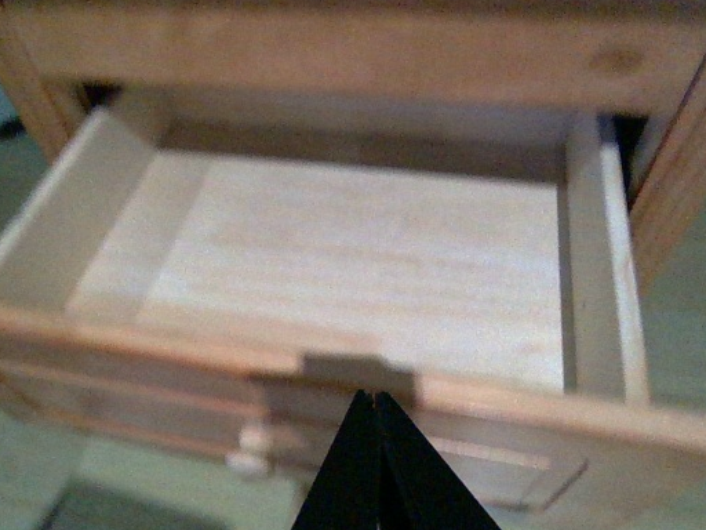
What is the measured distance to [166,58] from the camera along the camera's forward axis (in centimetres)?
33.2

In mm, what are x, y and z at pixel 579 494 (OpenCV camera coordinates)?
(108, 109, 261)

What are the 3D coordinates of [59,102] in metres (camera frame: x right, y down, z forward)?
(-0.208, -0.115, 0.382)

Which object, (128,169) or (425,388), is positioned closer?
(425,388)

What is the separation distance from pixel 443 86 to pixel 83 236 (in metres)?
0.274

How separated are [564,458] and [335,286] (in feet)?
0.681

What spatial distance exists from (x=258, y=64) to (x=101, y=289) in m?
0.204

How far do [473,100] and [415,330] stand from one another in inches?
5.97

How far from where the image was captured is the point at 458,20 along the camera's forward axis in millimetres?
279

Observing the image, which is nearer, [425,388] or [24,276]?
[425,388]

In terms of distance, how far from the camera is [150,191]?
0.460 m

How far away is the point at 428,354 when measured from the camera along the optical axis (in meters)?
0.363

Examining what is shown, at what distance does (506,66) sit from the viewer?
294mm

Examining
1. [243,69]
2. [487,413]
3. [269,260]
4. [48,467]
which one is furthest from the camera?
[48,467]

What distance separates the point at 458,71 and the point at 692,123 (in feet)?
0.415

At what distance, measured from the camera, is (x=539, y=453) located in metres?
0.232

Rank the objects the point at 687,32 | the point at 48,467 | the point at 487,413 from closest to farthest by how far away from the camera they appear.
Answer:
the point at 487,413 → the point at 687,32 → the point at 48,467

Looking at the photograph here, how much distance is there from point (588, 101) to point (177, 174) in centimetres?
32.6

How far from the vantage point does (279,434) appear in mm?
276

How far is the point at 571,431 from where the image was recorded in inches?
8.25

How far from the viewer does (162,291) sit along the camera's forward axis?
15.73 inches

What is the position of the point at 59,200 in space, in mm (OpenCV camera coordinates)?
(-199, -44, 364)

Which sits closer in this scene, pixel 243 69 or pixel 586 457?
pixel 586 457
